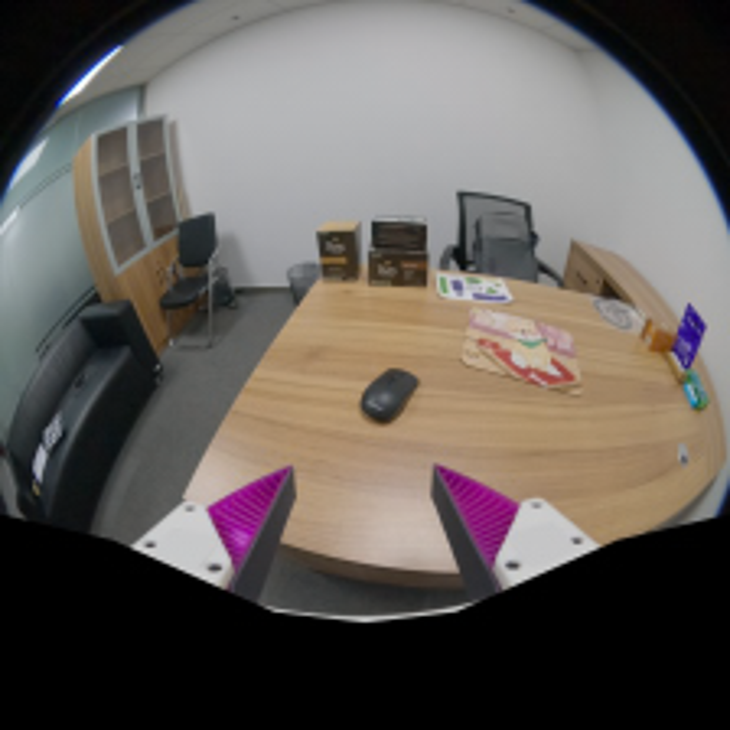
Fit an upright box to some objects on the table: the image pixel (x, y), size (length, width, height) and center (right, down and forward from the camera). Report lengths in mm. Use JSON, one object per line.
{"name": "black computer mouse", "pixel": [386, 395], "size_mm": [95, 55, 32], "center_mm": [38, 45, 430]}

